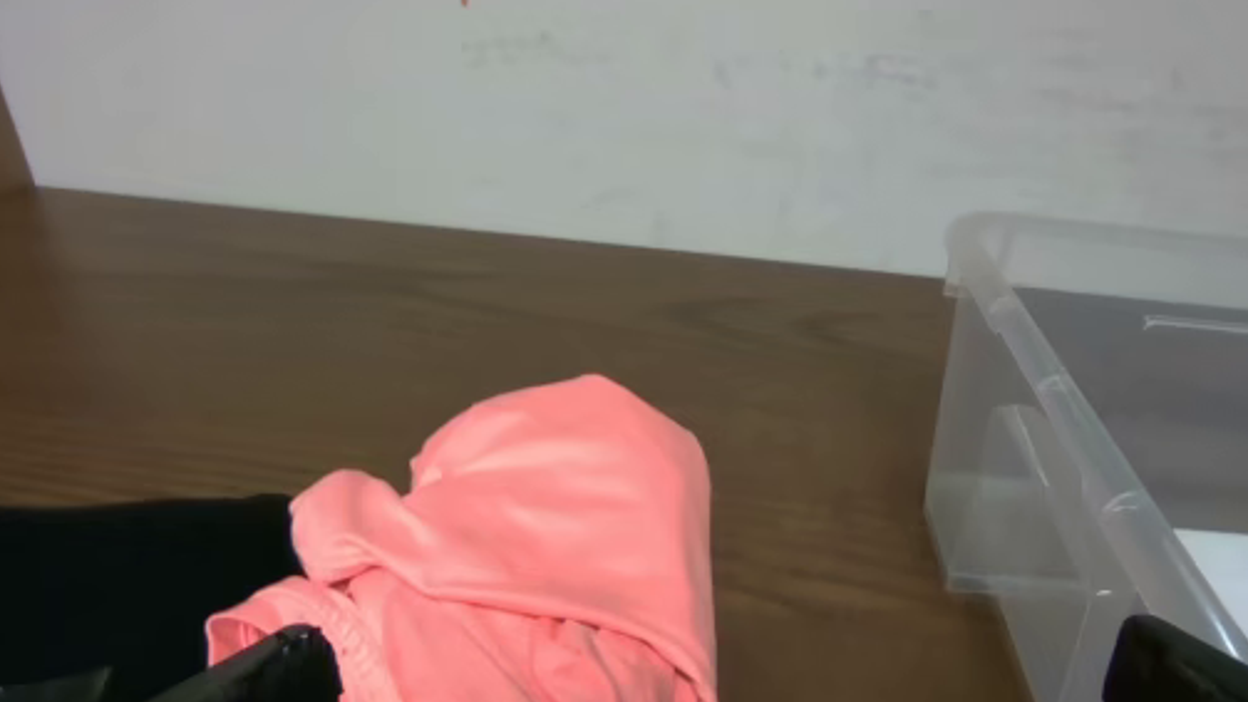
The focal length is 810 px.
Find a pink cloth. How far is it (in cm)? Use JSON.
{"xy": [504, 591], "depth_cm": 25.2}
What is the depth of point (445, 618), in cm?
24.2
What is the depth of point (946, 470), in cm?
36.2
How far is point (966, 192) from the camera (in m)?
0.58
